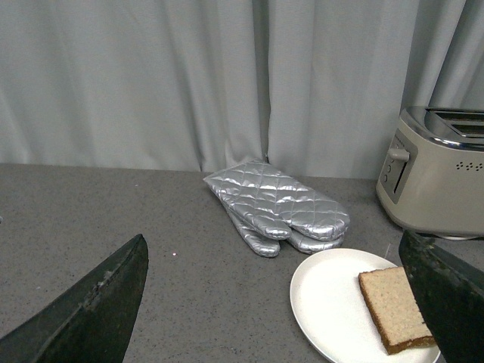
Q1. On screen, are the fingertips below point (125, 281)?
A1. No.

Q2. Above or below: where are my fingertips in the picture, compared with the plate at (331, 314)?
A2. The fingertips appear above the plate at (331, 314) in the picture.

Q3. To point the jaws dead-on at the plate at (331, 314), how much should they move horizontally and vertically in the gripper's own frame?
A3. The end effector points straight at the plate at (331, 314) after shifting 10.9 centimetres right and 27.9 centimetres down.

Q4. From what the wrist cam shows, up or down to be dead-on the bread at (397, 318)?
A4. To be aimed dead at the bread at (397, 318), I should move in my camera view down.

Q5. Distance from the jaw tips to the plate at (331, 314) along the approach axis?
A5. The along-axis distance from the fingertips to the plate at (331, 314) works out to 18.0 centimetres.

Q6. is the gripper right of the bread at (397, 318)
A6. No

